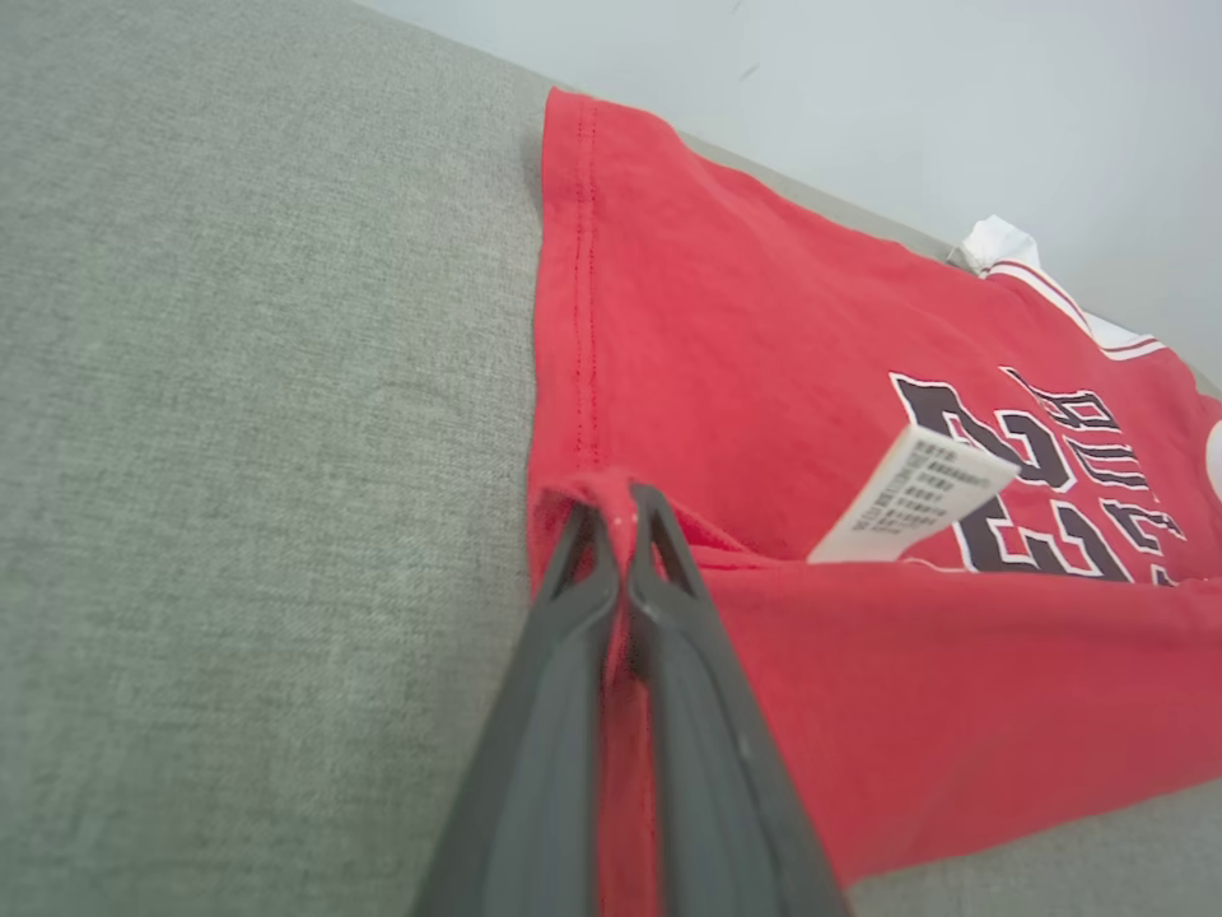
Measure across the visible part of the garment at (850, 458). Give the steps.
True size ≈ 30.2 cm
Edges: (543, 147), (1177, 788)
Size in the image = √((1177 − 543)² + (788 − 147)²) = 902 px
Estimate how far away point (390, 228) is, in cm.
17.3
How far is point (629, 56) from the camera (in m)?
0.450
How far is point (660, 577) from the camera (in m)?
0.083
